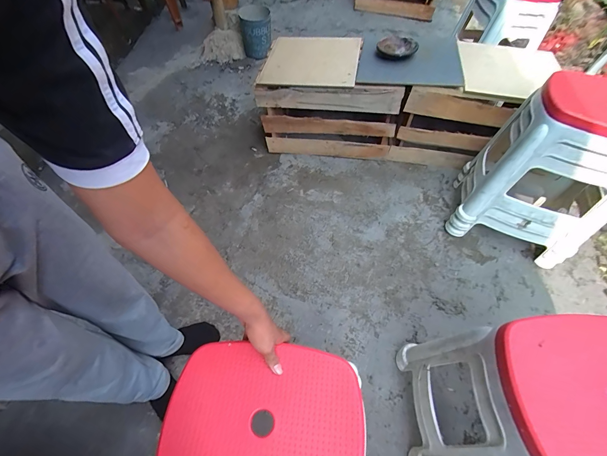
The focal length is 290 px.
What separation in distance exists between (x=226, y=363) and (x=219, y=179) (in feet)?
3.300

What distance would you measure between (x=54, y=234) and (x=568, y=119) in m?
1.150

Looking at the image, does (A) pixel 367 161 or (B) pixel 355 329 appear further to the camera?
(A) pixel 367 161

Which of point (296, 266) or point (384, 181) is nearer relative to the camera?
point (296, 266)

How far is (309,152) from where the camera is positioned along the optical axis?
1381 millimetres

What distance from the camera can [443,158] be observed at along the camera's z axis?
50.18 inches

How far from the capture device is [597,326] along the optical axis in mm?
484

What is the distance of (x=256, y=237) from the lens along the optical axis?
3.898 feet

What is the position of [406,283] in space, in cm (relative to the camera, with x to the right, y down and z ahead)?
(37.2, 20.1, 104.7)

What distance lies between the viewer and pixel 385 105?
1.100m

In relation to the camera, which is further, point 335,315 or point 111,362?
point 335,315

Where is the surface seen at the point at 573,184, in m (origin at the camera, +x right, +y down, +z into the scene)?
(0.972, -0.158, 1.044)

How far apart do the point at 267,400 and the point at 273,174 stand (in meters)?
1.042

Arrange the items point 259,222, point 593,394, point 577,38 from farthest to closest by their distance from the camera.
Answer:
point 577,38 → point 259,222 → point 593,394

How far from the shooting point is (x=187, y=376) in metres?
0.533

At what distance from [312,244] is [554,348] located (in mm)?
789

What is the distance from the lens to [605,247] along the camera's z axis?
108.2 centimetres

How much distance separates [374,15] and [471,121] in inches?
42.74

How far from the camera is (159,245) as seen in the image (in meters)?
0.326

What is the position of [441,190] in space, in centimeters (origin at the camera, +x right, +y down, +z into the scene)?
(59.6, -16.3, 125.7)

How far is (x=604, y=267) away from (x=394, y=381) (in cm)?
88.6

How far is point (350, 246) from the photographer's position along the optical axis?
114.0cm

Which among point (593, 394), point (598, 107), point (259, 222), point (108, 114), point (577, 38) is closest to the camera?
point (108, 114)
